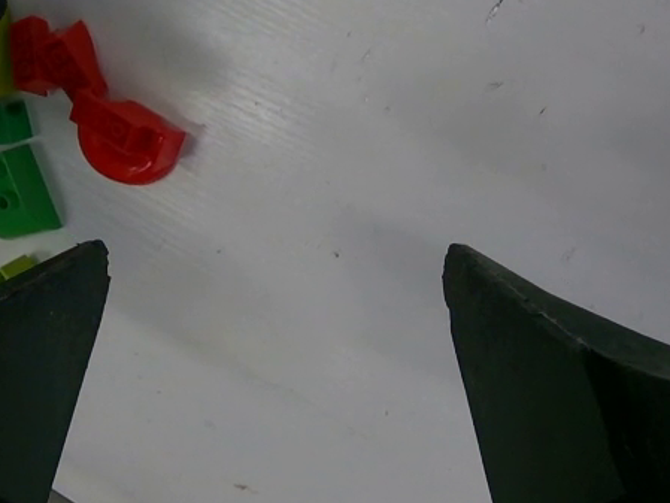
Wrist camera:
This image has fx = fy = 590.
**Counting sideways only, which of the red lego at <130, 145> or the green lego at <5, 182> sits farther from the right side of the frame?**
the green lego

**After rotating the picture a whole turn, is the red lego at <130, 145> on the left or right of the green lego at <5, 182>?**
right

